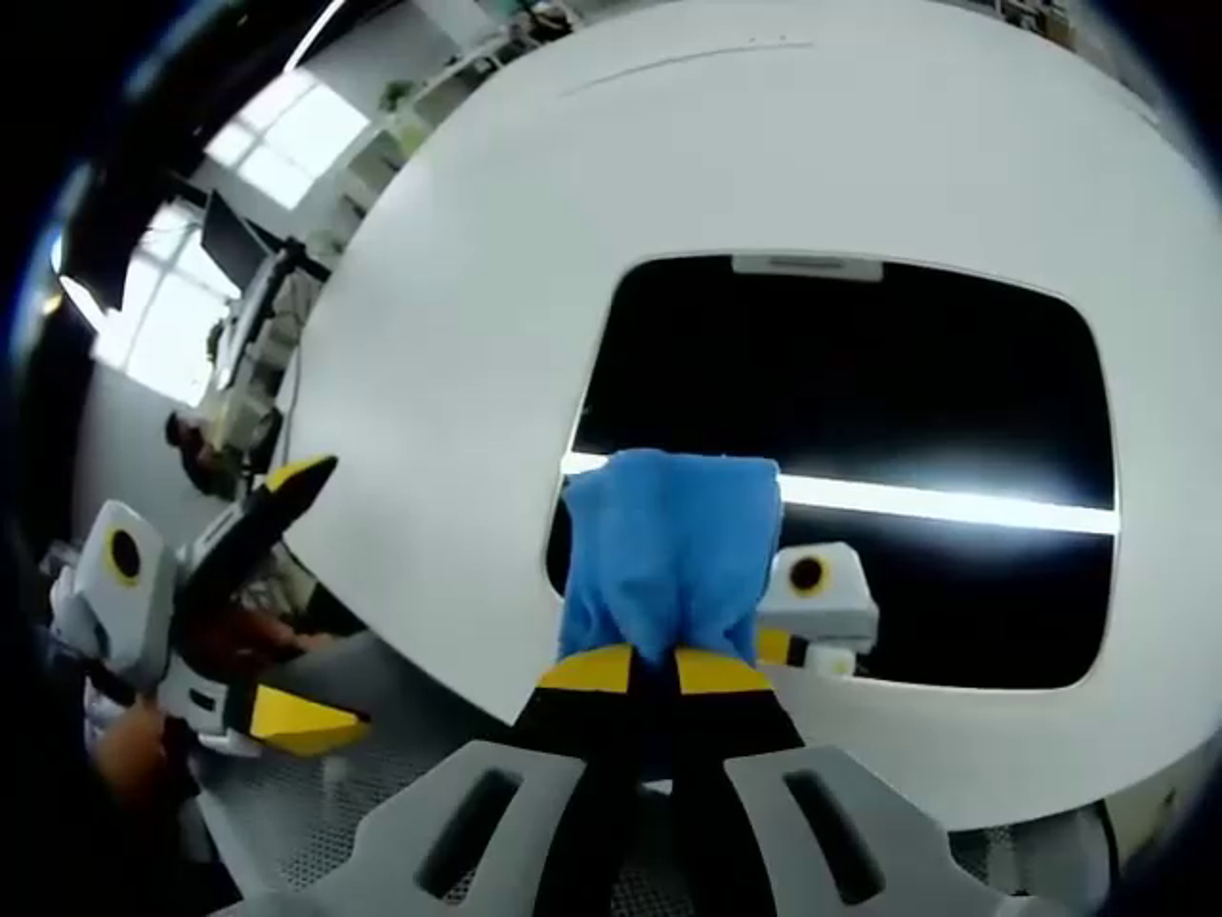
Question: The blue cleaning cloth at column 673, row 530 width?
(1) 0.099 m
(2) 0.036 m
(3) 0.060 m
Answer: (3)

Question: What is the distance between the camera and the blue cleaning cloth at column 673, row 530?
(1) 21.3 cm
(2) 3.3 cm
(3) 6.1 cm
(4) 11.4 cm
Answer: (4)

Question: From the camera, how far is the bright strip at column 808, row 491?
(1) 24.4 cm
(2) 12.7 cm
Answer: (2)

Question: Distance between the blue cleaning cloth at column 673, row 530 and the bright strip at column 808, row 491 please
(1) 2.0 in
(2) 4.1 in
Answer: (1)

